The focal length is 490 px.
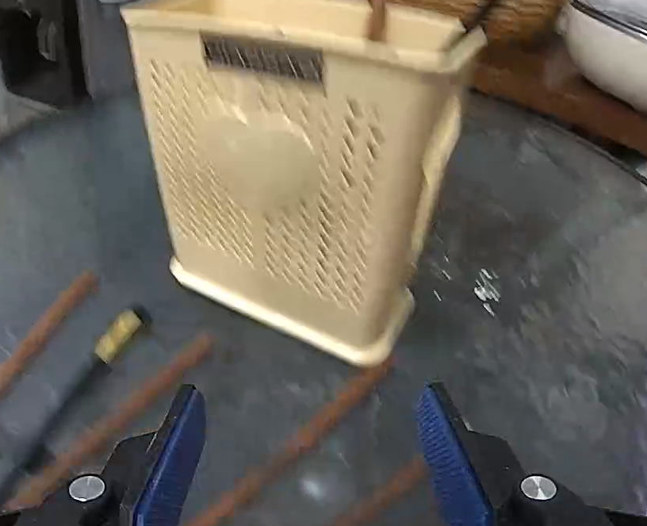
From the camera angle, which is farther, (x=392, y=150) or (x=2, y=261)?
(x=2, y=261)

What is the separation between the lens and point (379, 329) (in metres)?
0.236

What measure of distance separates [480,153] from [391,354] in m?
0.257

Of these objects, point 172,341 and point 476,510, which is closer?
point 476,510

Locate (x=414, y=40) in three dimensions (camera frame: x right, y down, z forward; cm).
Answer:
(4.0, -9.8, 19.8)

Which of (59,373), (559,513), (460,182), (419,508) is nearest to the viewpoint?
(559,513)

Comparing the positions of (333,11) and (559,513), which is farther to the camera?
(333,11)

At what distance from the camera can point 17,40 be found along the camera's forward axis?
0.813 metres

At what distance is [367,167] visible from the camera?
17.5 cm

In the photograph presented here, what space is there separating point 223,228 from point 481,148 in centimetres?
29.4

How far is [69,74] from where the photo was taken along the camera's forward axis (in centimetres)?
77.6

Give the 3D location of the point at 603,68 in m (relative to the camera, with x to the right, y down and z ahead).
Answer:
(0.400, -0.276, 0.573)

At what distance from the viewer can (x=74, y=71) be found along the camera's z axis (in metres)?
0.776

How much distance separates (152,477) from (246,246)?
16.5 centimetres

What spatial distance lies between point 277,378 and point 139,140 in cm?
28.0

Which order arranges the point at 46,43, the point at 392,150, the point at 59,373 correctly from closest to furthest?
the point at 392,150
the point at 59,373
the point at 46,43

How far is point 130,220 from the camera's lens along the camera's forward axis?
324 millimetres

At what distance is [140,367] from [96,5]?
0.788 meters

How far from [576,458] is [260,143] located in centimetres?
21.1

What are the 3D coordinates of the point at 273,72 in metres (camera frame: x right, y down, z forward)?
(-0.018, -0.069, 0.167)

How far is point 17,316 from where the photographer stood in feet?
0.822

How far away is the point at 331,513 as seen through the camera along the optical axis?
188 millimetres

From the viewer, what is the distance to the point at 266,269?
0.241 meters
